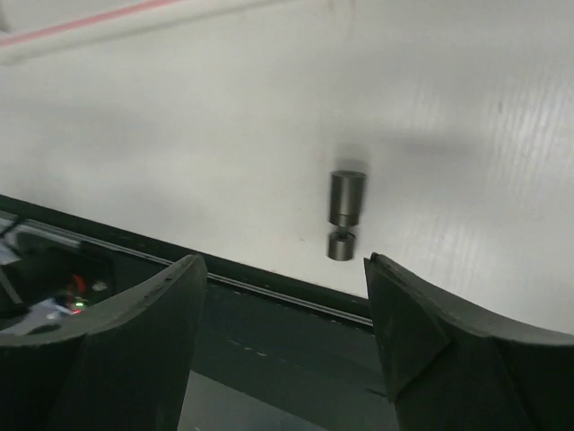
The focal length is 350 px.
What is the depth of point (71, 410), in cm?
6.1
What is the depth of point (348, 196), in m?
0.265
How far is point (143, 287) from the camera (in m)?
0.102
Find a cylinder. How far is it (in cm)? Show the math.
Position in the image: (347, 183)
Edge pixels: (346, 227), (348, 171)
Size in pixels = √((348 − 346)² + (227 − 171)²) = 56 px
Physical size ≈ 4.4 cm
Distance from the camera = focal length × physical size / size in pixels = 350 × 4.4 / 56 = 27.5 cm
